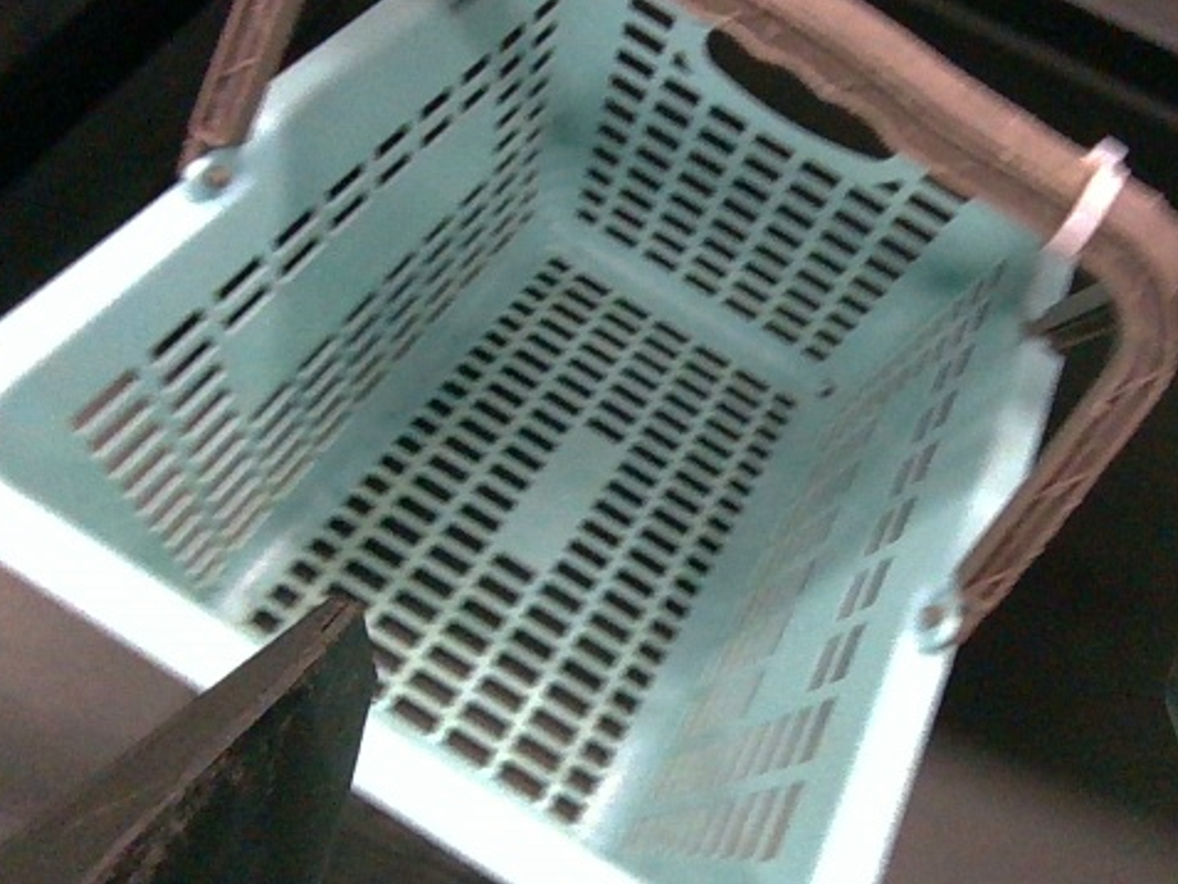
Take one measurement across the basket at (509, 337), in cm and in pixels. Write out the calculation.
Physical span ≈ 27.8 cm
Opposite edges: (194, 130), (967, 630)
Apparent span = sqrt((967 - 194)^2 + (630 - 130)^2) = 921 px
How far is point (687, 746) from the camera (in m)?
0.423
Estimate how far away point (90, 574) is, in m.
0.235
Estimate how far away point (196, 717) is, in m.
0.078
